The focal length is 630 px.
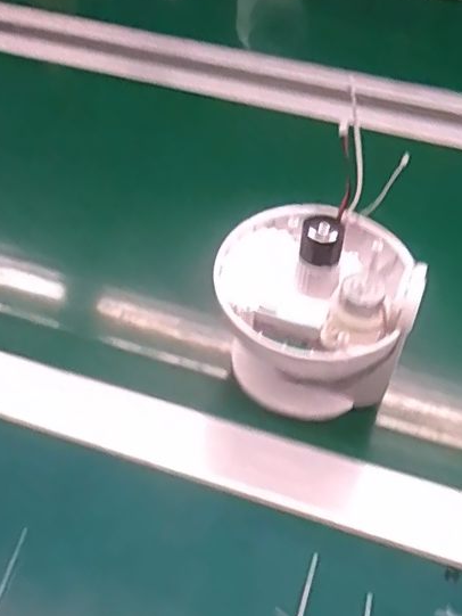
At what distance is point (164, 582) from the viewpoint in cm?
31.0

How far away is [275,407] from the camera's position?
40.0 cm

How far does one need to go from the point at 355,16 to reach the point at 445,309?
594mm

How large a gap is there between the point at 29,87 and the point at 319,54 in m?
0.53

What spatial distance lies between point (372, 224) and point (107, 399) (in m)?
0.20

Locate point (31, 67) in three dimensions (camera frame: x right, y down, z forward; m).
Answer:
(-0.340, -0.410, 1.066)

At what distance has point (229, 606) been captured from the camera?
0.992 feet

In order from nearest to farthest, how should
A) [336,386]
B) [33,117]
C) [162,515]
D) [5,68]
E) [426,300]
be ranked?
[162,515], [336,386], [426,300], [5,68], [33,117]

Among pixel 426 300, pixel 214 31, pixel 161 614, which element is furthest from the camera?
pixel 214 31

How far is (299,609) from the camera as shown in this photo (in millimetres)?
303

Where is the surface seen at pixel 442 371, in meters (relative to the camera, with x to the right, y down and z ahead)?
(0.304, 0.091, 0.903)

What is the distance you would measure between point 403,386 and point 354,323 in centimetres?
61.7

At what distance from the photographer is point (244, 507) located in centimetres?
34.0

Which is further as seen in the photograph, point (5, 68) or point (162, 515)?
point (5, 68)

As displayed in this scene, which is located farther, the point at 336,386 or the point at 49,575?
the point at 336,386

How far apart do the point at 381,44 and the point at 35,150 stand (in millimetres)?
714

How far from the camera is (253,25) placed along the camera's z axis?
3.537 ft

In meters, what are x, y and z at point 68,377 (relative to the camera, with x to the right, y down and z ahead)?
(-0.102, 0.043, 0.409)

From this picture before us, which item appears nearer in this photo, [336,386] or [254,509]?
[254,509]

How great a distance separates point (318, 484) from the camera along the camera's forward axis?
1.264 ft

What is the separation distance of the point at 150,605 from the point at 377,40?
1.11 metres

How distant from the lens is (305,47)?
112.9 centimetres

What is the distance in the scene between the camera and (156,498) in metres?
0.34
